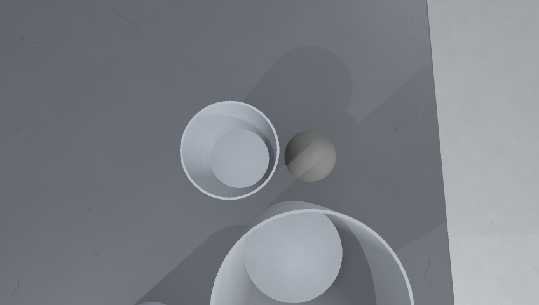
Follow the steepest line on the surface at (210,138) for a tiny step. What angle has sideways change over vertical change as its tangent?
Around 7 deg
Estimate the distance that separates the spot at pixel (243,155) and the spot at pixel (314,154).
Around 70mm
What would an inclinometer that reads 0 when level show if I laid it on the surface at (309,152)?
Around 8 deg
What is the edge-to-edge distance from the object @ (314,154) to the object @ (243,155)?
Around 8mm
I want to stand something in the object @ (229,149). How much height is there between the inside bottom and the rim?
Around 80mm
